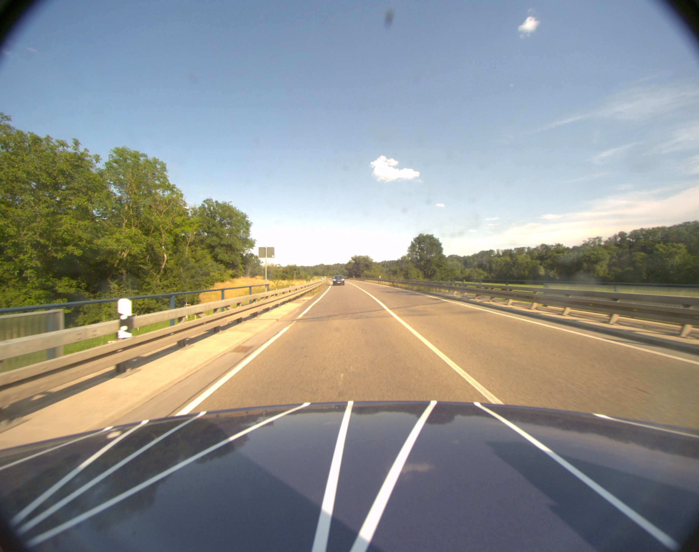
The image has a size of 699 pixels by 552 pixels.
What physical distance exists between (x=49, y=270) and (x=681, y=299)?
40775 mm

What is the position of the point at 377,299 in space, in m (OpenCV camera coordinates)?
(1.71, 1.32, 15.55)

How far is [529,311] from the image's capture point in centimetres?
919

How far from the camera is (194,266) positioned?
3431 centimetres

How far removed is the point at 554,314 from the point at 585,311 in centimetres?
190

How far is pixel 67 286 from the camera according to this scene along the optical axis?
22.6 m

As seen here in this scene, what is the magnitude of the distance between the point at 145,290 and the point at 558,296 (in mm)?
36209

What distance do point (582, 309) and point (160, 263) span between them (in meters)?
38.6

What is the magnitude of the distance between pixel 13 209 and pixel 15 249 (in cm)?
323

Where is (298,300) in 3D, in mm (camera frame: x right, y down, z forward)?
(-3540, 1480, 16548)

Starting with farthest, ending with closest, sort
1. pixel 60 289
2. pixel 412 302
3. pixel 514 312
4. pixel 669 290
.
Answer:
pixel 60 289 → pixel 412 302 → pixel 514 312 → pixel 669 290

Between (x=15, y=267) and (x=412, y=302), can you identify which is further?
(x=15, y=267)

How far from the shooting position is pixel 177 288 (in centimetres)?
3147

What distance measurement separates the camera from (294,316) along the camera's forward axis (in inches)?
415

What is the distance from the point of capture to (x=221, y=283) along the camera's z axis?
57.4 m

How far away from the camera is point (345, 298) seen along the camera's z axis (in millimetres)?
17440

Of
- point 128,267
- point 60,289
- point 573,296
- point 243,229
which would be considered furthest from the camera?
point 243,229

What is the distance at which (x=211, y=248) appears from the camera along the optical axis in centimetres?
6066

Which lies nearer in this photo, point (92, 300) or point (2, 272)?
point (2, 272)

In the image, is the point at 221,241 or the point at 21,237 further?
the point at 221,241

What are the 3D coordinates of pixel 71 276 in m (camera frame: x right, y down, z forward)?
(-27.84, -0.27, 24.43)

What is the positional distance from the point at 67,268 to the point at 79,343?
32484 mm

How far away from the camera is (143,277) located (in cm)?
2832
